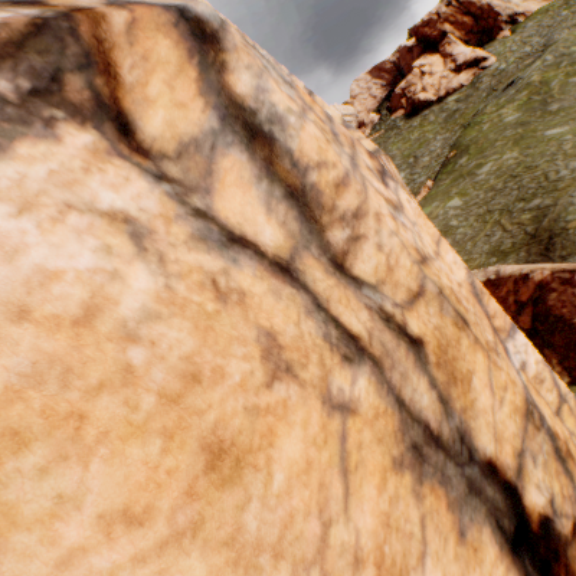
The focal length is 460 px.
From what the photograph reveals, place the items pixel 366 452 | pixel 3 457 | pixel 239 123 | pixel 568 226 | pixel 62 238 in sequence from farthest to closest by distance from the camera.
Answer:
pixel 568 226
pixel 239 123
pixel 366 452
pixel 62 238
pixel 3 457

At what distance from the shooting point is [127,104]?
166 inches

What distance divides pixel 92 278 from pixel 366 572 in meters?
3.21

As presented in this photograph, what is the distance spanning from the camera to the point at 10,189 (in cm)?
306

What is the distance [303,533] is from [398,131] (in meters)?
72.3

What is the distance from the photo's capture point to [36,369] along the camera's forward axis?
2.50 m

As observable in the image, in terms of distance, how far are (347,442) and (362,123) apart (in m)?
82.8

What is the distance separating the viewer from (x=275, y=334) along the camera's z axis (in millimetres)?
3977

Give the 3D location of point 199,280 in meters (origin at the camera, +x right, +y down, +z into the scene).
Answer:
(-0.74, -0.06, 3.75)

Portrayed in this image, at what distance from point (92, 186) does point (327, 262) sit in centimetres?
259

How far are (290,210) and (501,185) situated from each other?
22.8 m

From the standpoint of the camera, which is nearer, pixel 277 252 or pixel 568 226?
pixel 277 252

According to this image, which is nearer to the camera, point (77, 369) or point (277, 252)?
point (77, 369)

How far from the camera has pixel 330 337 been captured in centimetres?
446

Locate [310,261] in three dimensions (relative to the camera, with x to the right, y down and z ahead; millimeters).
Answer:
(219, -267, 4978)

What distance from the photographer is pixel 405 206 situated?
24.6 feet

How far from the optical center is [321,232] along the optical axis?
531 cm

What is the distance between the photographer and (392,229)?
245 inches

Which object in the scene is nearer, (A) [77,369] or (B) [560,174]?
(A) [77,369]

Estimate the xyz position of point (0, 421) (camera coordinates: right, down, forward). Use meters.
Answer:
(-1.49, 0.69, 2.23)

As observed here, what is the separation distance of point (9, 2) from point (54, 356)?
3.68m

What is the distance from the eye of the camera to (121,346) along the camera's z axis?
2935mm

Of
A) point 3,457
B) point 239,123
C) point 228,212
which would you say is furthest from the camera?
point 239,123
